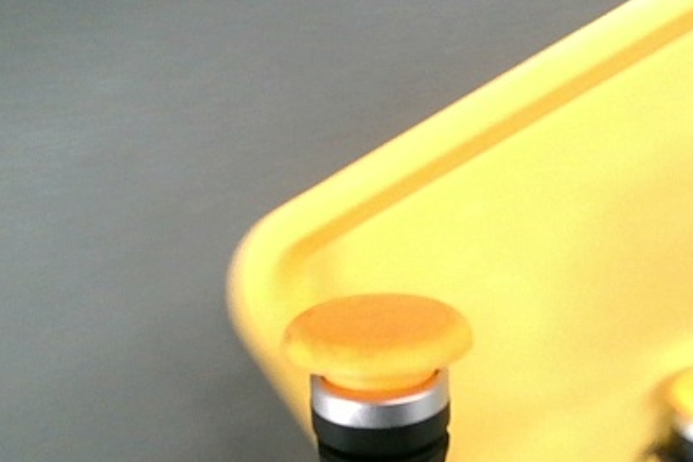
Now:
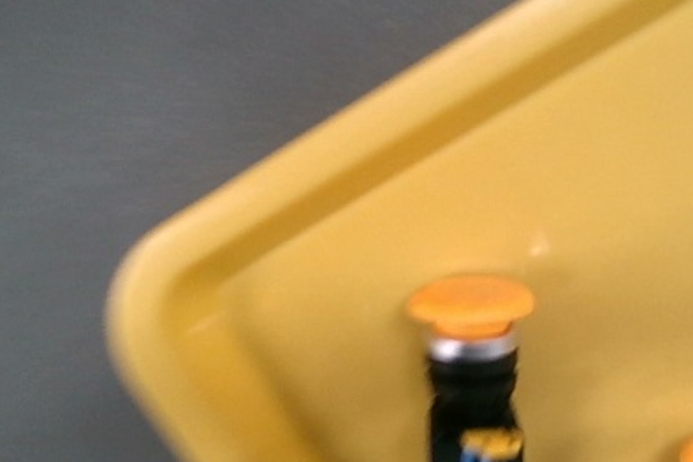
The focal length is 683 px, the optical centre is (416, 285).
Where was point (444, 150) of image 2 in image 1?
[491, 148]
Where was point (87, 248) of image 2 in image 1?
[197, 225]
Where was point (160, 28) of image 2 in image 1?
[267, 49]
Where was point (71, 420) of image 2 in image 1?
[177, 368]
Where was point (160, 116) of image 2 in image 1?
[264, 119]
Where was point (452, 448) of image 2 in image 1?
moved
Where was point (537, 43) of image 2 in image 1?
[571, 69]
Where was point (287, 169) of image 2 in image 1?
[378, 163]
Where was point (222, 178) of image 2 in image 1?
[312, 169]
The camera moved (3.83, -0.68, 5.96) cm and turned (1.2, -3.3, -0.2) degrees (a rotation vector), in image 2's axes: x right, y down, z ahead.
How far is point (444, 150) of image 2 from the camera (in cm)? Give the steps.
In image 1: (491, 148)
Lens distortion: small
Without the rotation = (491, 148) rotated by (-1.2, 3.3, 0.2) degrees = (531, 162)
Shift in x = 531 - 444 = 87 px
Pixels from centre = 531 - 416 = 115 px
Depth = (focal length * move right - pixels from centre * move ahead) / shift = (683 * 3.83 - 115 * 5.96) / 87 = (2615.89 - 685.4) / 87 = 1930.49 / 87 = 22.2 cm
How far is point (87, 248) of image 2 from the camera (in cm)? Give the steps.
In image 1: (197, 225)
Lens distortion: small
Without the rotation = (197, 225) rotated by (-1.2, 3.3, 0.2) degrees = (240, 240)
Shift in x = 240 - 87 = 153 px
Pixels from centre = 240 - 416 = -176 px
Depth = (focal length * move right - pixels from centre * move ahead) / shift = (683 * 3.83 - (-176) * 5.96) / 153 = (2615.89 - (-1048.96)) / 153 = 3664.85 / 153 = 24.0 cm
